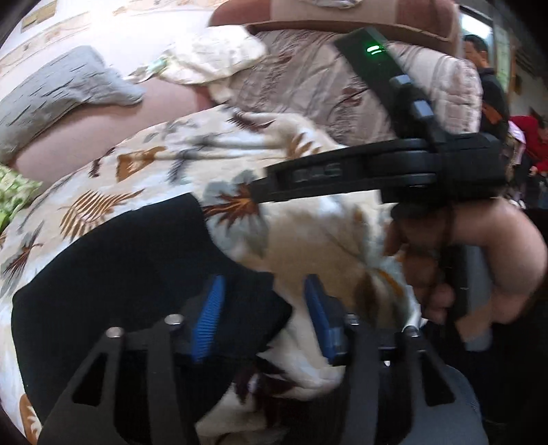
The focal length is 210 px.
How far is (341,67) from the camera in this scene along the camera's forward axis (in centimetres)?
37.6

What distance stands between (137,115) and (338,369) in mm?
712

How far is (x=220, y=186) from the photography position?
0.286 metres

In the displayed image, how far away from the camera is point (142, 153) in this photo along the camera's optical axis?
360mm

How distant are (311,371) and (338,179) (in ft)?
0.427

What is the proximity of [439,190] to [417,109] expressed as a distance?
0.039m

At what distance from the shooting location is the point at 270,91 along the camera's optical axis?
1.705 ft

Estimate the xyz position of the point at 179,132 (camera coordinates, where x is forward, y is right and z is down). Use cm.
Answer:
(43.5, -19.7, -21.3)

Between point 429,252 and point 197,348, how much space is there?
0.409 feet

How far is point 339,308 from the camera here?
85 millimetres

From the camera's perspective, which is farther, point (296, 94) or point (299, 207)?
point (296, 94)

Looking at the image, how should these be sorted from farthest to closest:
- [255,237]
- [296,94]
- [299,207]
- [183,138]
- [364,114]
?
[296,94] → [183,138] → [364,114] → [299,207] → [255,237]

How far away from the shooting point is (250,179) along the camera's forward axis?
0.973ft

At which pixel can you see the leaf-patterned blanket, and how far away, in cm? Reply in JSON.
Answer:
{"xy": [308, 239], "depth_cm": 21.0}

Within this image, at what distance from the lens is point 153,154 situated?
0.356 meters

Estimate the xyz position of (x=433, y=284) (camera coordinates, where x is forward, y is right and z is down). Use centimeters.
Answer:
(9.1, 10.1, 3.6)

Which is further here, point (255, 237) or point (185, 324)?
point (255, 237)

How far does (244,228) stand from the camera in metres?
0.222

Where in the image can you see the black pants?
(130, 267)
